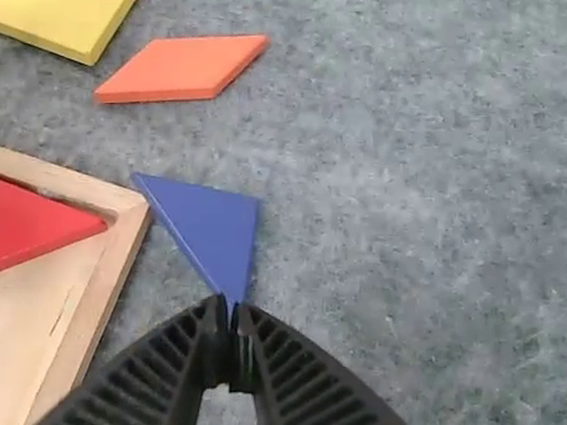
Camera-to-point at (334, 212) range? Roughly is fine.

229 mm

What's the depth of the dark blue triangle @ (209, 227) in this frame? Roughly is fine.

212 mm

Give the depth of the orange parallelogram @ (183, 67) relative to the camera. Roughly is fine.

240 mm

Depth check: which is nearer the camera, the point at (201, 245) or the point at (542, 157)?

the point at (201, 245)

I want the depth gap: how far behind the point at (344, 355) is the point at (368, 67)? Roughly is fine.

45 mm

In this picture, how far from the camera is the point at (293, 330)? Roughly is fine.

120 mm

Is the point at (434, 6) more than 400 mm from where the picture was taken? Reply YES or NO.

NO

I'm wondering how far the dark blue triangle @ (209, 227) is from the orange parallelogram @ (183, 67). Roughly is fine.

73 mm

